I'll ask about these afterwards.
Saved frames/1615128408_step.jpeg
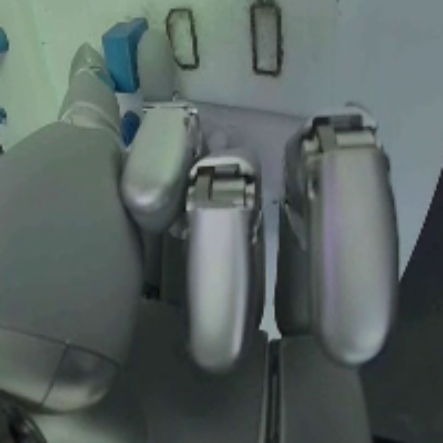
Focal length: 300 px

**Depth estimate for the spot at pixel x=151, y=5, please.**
Approximately 4.5 inches.

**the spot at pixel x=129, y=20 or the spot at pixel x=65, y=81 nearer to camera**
Should be the spot at pixel x=129, y=20.

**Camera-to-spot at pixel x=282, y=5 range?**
About 3.9 inches from the camera.

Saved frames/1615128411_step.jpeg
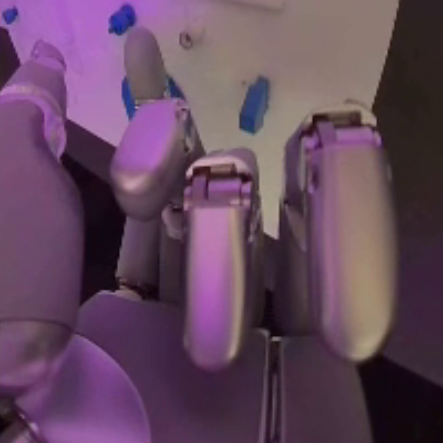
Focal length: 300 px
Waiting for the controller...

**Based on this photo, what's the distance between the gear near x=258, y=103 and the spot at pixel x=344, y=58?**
Looks like 2.0 inches.

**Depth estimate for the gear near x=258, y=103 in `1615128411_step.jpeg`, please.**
Maybe 6.5 inches.

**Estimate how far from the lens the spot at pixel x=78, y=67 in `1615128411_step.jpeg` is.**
It's 9.8 inches away.

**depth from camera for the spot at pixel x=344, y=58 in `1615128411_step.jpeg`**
Somewhere near 5.6 inches.

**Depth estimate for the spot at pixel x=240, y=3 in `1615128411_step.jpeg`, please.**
Somewhere near 5.6 inches.

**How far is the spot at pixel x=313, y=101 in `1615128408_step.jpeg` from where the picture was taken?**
I'd say 4.6 inches.

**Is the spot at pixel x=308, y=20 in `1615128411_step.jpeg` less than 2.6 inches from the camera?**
Nope.

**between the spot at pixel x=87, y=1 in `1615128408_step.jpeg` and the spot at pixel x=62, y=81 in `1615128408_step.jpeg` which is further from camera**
My answer is the spot at pixel x=62, y=81 in `1615128408_step.jpeg`.

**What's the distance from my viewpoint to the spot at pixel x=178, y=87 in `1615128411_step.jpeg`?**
Somewhere near 8.1 inches.

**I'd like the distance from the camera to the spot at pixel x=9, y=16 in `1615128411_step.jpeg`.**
Close to 8.1 inches.

